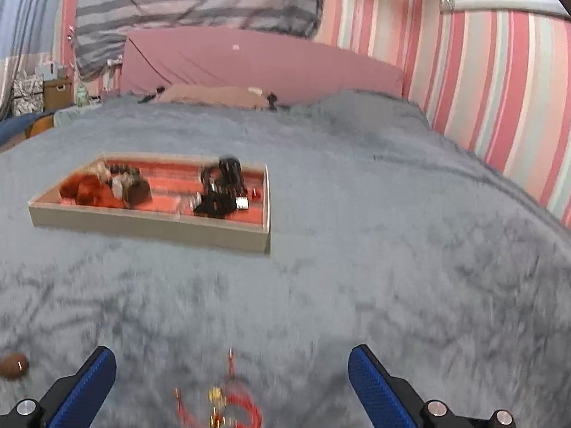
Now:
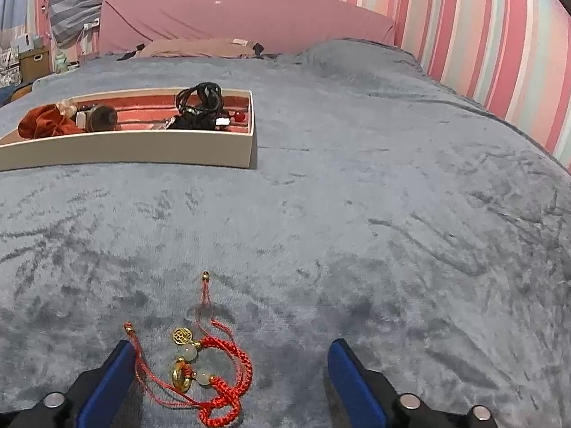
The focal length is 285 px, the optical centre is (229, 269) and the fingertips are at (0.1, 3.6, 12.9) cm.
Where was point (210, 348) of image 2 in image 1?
[234, 402]
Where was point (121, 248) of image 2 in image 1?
[167, 327]
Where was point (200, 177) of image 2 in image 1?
[224, 263]
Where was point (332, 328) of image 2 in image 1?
[318, 392]
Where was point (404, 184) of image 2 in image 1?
[393, 265]
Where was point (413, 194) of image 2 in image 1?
[400, 275]
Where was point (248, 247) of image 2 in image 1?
[262, 330]
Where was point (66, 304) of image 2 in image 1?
[127, 368]
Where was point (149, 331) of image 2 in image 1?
[192, 390]
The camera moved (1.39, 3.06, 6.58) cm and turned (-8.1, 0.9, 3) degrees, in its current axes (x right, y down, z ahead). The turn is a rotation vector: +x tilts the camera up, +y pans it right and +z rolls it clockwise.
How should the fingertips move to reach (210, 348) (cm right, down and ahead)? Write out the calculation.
In image 1: (234, 402)
Lens distortion: small
With the camera's turn undone = (234, 402) rotated by (8.1, -0.9, -3) degrees = (235, 355)
Shift in x = 235 - 210 = 25 px
Pixels from centre = 235 - 229 = 6 px
Depth = (focal length * move right - pixels from centre * move ahead) / shift = (285 * 1.39 - 6 * 6.58) / 25 = (396.15 - 39.48) / 25 = 356.67 / 25 = 14.3 cm
Right of the camera = (x - centre x) * depth / focal length = (210 - 229) * 14.3 / 285 = -1.0 cm
Down from the camera = (y - centre y) * depth / focal length = (348 - 269) * 14.3 / 285 = 4.0 cm
From the fingertips = (right, down, depth) - fingertips = (-1.0, 4.0, 14.3) - (0.1, 3.6, 12.9) = (-1.1, 0.4, 1.4) cm
Between the fingers? maybe
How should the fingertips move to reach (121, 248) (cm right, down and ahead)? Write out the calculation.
In image 1: (167, 327)
Lens distortion: too large to triangulate
Depth by eye: about 16.9 cm
Right of the camera: about -6.8 cm
Down from the camera: about -1.3 cm
From the fingertips = (right, down, depth) - fingertips = (-6.8, -1.3, 16.9) - (0.1, 3.6, 12.9) = (-6.9, -4.9, 4.0) cm
Between the fingers? no
